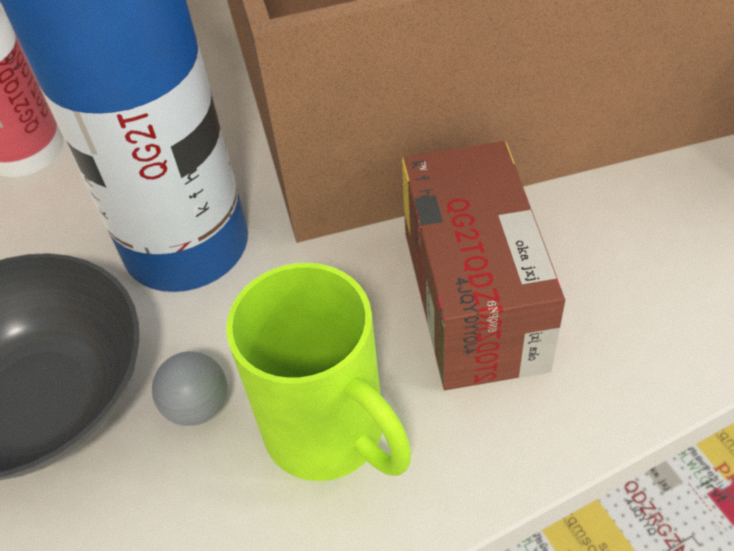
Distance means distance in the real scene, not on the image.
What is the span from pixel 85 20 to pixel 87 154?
9.4cm

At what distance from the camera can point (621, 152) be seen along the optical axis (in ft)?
1.972

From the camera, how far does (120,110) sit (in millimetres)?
442

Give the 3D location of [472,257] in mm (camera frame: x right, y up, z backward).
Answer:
(58, 10, -471)

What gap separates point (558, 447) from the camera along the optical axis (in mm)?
479

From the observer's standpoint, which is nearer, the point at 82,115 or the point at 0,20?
the point at 82,115

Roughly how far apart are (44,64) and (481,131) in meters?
0.264

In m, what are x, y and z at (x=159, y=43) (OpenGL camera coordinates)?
(-0.104, 0.116, -0.428)

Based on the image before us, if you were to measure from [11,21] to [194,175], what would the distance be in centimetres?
12.7

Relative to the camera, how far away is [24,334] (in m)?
0.542

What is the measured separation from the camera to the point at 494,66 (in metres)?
0.510

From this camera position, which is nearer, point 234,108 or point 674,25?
point 674,25

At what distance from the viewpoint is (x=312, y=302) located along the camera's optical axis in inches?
18.01

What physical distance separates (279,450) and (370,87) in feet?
0.696

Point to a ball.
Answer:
[189,388]

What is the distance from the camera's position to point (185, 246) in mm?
532

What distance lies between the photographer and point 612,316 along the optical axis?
53.0 cm

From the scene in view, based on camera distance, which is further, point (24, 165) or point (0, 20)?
point (24, 165)
